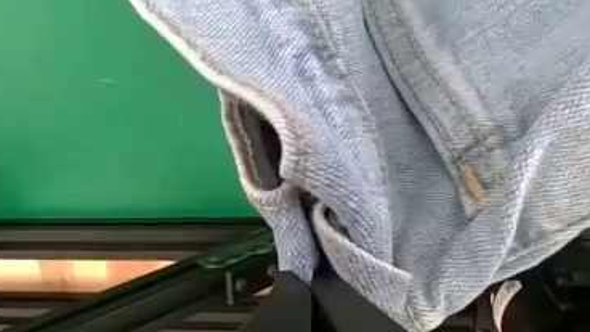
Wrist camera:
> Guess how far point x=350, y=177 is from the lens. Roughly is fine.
11cm
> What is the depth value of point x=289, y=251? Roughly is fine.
10cm
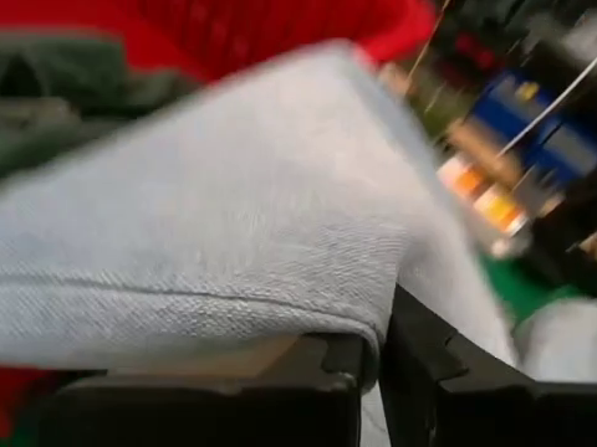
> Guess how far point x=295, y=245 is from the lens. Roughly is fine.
9cm
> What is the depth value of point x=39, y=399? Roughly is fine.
23cm
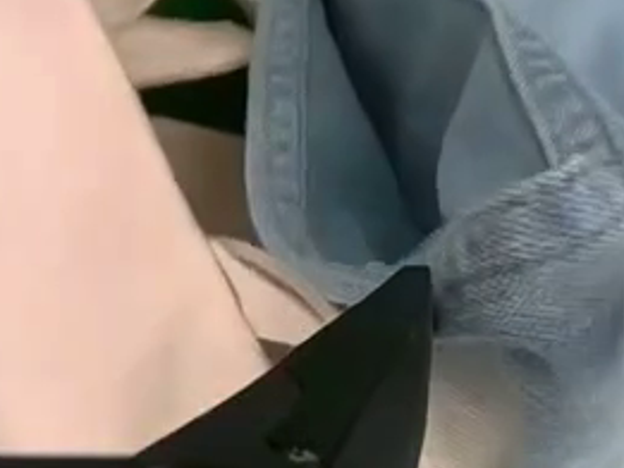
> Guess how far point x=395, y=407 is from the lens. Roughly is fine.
8cm
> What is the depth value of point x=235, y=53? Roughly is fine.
22cm
